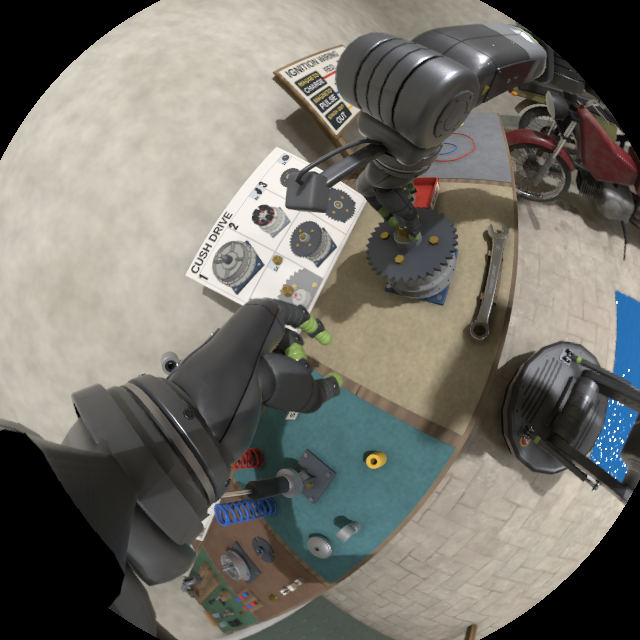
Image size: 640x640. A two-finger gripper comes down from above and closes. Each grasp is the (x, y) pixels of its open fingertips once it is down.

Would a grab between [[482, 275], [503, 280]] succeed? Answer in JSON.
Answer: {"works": true}

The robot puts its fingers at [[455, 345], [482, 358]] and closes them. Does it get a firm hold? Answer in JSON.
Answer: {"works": false, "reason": "misses"}

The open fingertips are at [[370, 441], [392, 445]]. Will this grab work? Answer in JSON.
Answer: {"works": false, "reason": "misses"}

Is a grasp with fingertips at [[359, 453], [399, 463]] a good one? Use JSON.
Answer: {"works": true}

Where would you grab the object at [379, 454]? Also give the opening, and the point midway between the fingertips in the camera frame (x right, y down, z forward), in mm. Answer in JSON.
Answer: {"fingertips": [[372, 447], [385, 470]], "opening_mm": 46, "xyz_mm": [94, 222, 286]}

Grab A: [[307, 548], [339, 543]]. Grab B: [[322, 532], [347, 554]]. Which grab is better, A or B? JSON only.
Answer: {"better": "A", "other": "slips"}

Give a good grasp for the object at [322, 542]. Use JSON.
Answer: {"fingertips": [[310, 532], [334, 558]]}

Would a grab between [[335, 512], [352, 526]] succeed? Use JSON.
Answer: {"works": false, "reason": "finger_hits_object"}

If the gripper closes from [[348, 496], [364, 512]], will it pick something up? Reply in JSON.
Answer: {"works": false, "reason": "misses"}

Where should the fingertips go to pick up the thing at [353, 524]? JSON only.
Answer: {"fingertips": [[343, 521], [360, 535]]}

